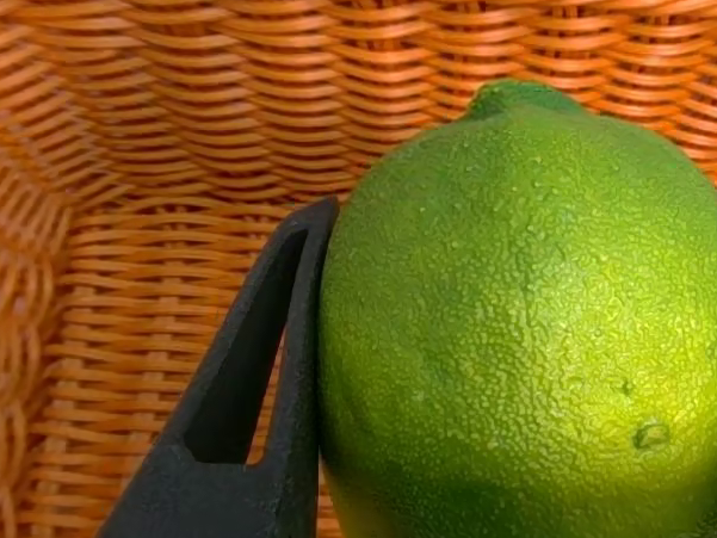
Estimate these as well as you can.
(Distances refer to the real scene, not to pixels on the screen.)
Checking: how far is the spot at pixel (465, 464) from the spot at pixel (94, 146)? ~175 mm
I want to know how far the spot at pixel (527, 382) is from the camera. ~82 mm
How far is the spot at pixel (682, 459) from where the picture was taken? ~84 mm
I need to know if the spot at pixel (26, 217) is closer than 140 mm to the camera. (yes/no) No
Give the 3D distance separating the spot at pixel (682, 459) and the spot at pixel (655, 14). ~132 mm
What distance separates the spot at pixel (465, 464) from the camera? ~86 mm
